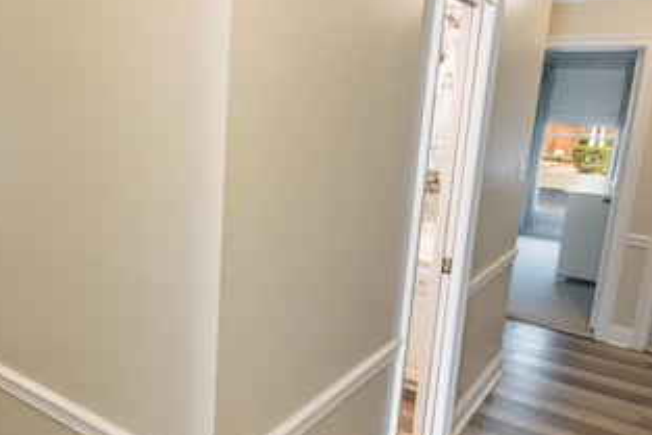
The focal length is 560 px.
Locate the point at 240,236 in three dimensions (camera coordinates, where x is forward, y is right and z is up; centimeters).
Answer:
(114, -18, -4)

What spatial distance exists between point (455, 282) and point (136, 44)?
1.86m

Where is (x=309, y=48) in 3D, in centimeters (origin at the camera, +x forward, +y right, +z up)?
(127, -5, 37)

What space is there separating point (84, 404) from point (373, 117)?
3.60 feet

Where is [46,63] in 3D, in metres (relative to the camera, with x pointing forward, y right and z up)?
(1.24, -0.66, 0.36)

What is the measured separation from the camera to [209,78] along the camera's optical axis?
1.05 m

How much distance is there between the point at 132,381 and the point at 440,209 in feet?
5.48

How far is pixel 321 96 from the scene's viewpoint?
1358 millimetres

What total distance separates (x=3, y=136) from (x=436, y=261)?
1.85 m

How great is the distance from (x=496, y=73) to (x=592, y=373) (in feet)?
7.49

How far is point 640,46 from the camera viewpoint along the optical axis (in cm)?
414

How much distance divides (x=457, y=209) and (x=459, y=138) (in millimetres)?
298

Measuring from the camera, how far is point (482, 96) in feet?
8.02

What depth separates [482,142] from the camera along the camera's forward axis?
248cm

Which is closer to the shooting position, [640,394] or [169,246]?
[169,246]

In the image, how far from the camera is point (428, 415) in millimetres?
2774

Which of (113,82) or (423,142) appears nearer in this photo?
(113,82)

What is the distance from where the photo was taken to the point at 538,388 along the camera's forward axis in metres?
3.58

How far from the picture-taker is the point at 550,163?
27.9ft

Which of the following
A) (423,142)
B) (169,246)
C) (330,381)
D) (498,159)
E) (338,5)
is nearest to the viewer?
(169,246)

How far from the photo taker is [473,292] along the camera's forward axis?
2796mm

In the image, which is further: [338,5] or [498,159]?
[498,159]

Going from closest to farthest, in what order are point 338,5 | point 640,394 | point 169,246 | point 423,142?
point 169,246 < point 338,5 < point 423,142 < point 640,394
